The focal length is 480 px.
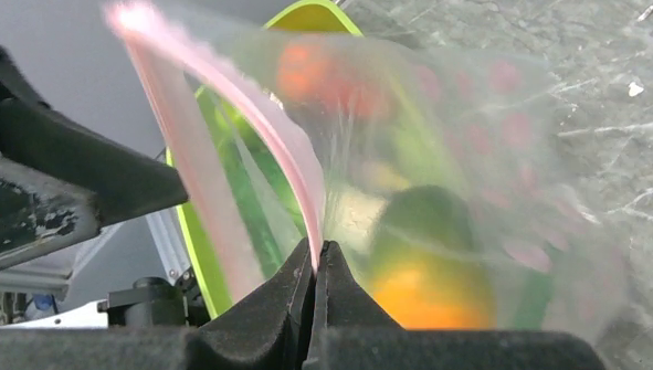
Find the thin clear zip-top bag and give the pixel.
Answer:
(480, 146)

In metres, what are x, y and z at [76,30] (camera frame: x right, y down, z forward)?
(-0.279, -0.173, 0.540)

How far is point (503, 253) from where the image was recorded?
405 millimetres

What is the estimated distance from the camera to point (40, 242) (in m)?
0.144

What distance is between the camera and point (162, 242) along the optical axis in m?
0.665

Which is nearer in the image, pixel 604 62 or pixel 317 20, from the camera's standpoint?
pixel 604 62

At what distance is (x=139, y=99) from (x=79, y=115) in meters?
0.076

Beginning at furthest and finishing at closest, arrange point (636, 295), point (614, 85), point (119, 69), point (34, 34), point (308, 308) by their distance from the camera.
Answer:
1. point (119, 69)
2. point (34, 34)
3. point (614, 85)
4. point (636, 295)
5. point (308, 308)

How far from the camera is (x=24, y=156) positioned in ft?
0.707

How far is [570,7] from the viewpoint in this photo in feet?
1.464

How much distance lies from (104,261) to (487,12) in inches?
24.85

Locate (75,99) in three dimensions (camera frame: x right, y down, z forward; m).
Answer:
(-0.311, -0.106, 0.600)

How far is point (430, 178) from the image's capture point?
436 millimetres

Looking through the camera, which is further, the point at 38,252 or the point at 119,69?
the point at 119,69

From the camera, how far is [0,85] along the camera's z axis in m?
0.213

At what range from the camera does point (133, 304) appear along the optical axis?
45.2 cm

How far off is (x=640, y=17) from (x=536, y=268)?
0.239 metres

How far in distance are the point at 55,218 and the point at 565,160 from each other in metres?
0.396
